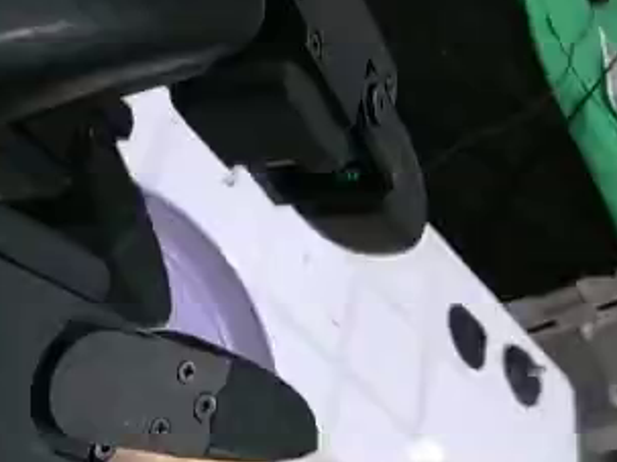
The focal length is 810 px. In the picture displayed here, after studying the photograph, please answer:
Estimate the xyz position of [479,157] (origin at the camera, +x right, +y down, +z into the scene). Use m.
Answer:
(0.212, -0.091, 1.009)

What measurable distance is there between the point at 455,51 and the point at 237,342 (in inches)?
24.06

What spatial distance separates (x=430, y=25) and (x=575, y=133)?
21.5 centimetres

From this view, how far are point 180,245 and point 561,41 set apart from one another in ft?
2.156

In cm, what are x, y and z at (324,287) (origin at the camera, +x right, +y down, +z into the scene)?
(1.1, 3.9, 54.6)

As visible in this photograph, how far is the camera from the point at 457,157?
1.016m

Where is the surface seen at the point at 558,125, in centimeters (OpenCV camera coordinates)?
(29.5, -12.6, 96.2)

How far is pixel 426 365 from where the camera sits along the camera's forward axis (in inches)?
23.94

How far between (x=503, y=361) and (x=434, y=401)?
141 mm

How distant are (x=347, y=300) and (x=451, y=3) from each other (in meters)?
0.477

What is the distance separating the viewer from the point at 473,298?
717 millimetres

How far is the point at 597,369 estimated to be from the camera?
8.510 feet

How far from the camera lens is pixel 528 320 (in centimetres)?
114.4

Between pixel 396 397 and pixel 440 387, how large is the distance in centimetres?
6.6

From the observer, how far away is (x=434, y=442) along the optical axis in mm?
569

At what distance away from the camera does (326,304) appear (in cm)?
54.0

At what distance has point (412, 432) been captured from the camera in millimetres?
554

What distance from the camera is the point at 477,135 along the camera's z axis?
3.257 feet
